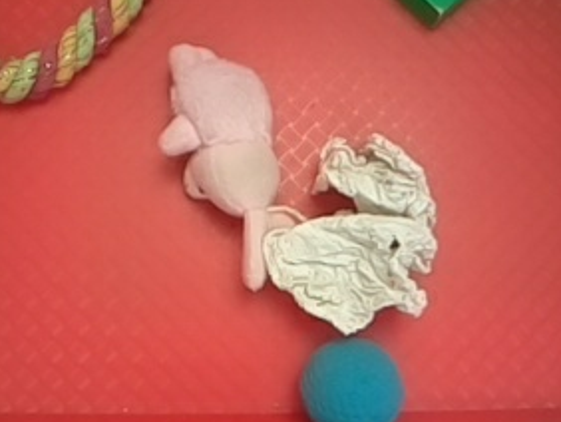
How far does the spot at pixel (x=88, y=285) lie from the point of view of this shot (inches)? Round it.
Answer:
11
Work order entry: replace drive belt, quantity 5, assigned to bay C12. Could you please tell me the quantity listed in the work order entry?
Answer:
The quantity listed in the work order entry is 5.
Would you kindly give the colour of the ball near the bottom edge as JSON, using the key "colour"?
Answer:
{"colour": "blue"}
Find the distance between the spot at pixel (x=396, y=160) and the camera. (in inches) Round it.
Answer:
11
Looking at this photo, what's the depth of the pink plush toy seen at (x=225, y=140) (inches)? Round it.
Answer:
11
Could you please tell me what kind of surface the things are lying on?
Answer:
A red, textured surface
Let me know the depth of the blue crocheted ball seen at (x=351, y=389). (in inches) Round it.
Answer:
10
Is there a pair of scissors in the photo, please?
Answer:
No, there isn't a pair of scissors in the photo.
